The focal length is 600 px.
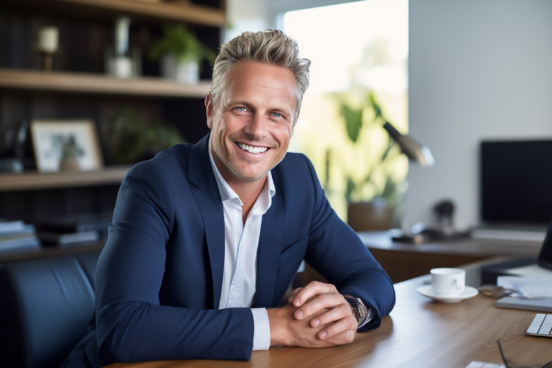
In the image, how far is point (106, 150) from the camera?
11.8 ft

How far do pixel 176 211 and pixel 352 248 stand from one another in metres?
0.53

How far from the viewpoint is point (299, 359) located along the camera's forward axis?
1104 millimetres

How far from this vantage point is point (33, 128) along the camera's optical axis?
126 inches

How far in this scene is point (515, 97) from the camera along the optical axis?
3588 millimetres

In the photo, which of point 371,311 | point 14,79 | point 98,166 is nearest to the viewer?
point 371,311

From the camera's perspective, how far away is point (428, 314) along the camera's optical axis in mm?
1422

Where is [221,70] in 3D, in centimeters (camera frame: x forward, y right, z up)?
(155, -14, 29)

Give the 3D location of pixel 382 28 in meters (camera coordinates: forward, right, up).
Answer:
(4.21, 0.75, 1.09)

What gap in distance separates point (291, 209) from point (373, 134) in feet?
9.32

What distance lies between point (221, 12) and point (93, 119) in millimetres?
1026

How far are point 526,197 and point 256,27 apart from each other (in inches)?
88.3

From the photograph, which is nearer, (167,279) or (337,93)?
(167,279)

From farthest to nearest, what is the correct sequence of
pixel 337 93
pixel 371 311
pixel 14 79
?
pixel 337 93 → pixel 14 79 → pixel 371 311

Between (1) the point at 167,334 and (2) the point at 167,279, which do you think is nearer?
(1) the point at 167,334

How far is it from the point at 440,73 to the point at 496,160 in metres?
0.67

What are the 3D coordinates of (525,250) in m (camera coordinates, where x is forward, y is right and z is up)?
(2.83, 1.17, -0.31)

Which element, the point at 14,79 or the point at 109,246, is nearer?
the point at 109,246

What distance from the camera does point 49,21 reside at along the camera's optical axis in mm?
3369

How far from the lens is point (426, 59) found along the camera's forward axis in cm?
391

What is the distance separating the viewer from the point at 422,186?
13.0ft

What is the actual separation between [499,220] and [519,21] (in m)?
1.19

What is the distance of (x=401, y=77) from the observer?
4.15m
